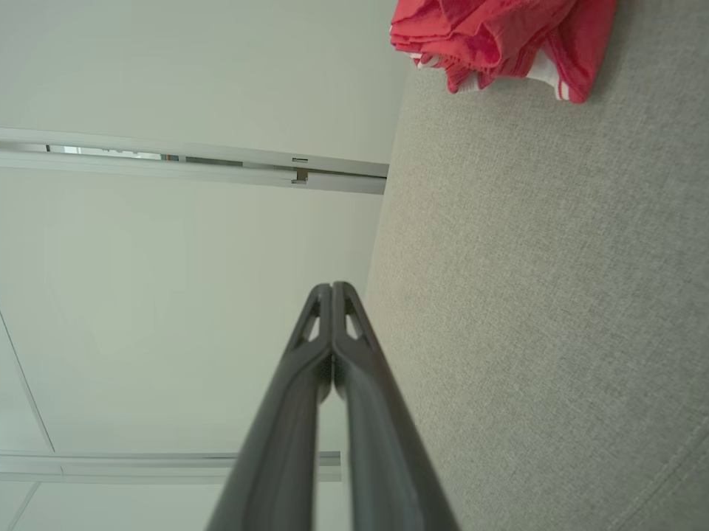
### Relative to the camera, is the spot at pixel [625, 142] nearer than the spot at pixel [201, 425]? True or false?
True.

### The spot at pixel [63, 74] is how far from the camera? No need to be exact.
Approximately 25 inches.

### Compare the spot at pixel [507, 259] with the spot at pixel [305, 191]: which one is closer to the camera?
The spot at pixel [507, 259].

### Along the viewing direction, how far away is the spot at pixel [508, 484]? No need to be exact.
Approximately 10 inches.

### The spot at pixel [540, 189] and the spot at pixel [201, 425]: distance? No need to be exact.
Approximately 48 inches.

